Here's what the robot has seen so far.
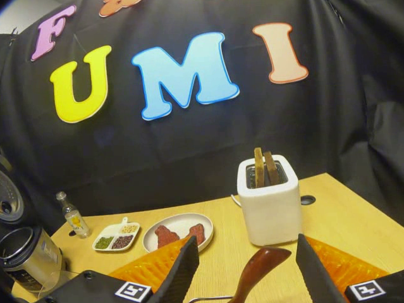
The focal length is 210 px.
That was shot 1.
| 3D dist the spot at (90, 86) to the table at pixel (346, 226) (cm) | 100 |
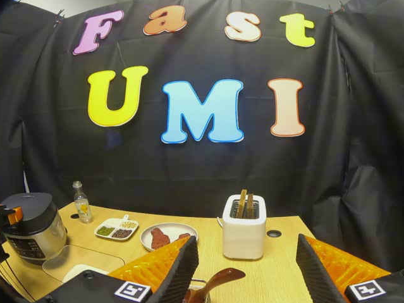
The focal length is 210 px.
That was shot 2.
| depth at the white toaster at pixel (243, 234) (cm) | 50 |
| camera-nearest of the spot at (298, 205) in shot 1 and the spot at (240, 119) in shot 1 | spot at (298, 205) in shot 1 |
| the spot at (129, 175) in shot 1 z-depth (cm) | 76 |
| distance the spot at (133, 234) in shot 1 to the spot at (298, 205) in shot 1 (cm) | 50 |
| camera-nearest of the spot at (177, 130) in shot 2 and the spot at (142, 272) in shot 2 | spot at (142, 272) in shot 2 |
